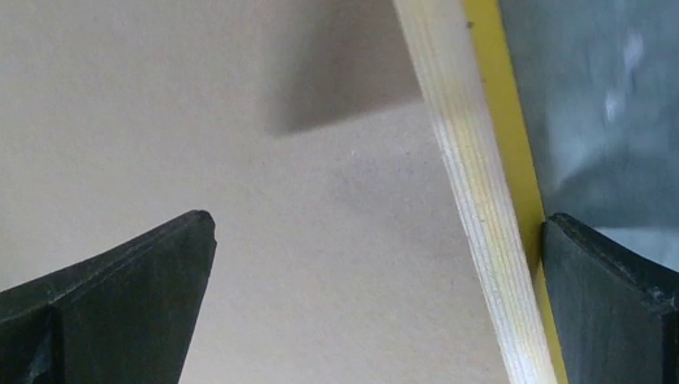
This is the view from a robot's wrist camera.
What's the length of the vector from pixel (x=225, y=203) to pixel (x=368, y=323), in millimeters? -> 69 mm
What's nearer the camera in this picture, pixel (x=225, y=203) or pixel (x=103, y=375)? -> pixel (x=103, y=375)
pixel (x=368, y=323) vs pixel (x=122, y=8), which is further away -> pixel (x=368, y=323)
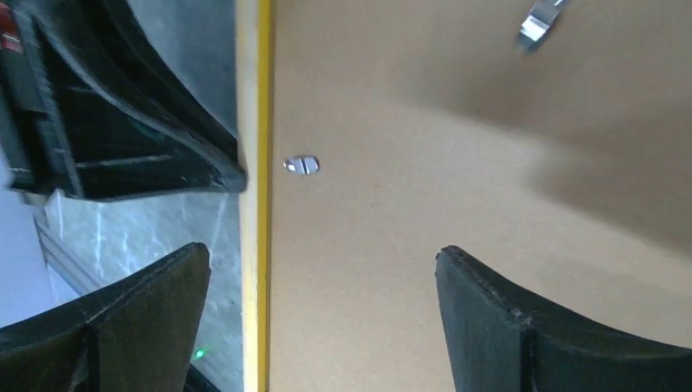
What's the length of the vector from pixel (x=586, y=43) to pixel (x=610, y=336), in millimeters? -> 106 mm
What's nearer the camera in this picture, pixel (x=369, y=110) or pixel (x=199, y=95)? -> pixel (x=369, y=110)
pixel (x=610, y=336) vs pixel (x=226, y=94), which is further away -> pixel (x=226, y=94)
